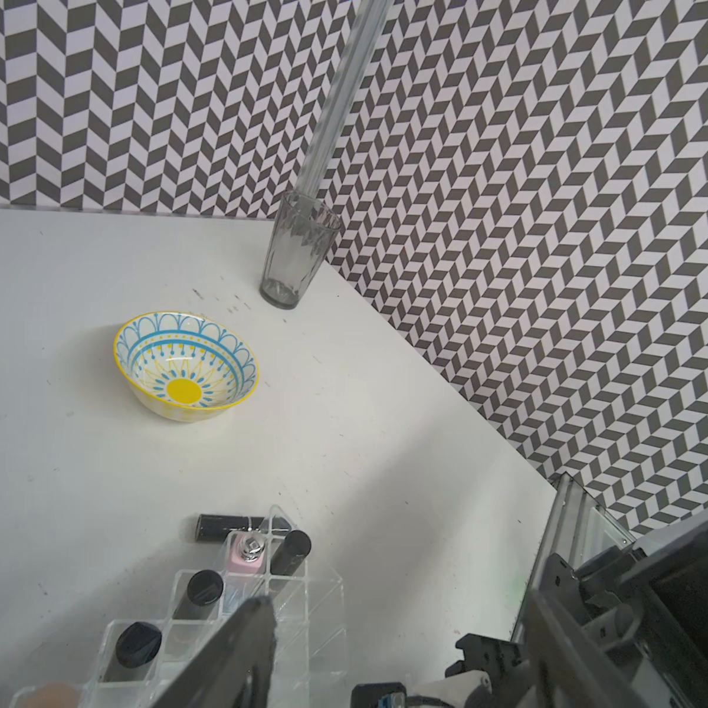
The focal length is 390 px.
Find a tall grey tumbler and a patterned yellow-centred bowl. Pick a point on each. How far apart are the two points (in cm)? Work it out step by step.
Tall grey tumbler: at (307, 227), depth ≈ 52.2 cm
Patterned yellow-centred bowl: at (189, 367), depth ≈ 41.4 cm
Gap across the image ≈ 20.5 cm
Depth gap = 52.2 - 41.4 = 10.8 cm
Total distance = √(gap across the image² + depth gap²) = √(20.5² + 10.8²) = 23.2 cm
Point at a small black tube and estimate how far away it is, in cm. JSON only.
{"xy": [205, 586], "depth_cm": 23.2}
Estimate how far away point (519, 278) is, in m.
0.656
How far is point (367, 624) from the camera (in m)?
0.349
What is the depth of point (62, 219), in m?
0.475
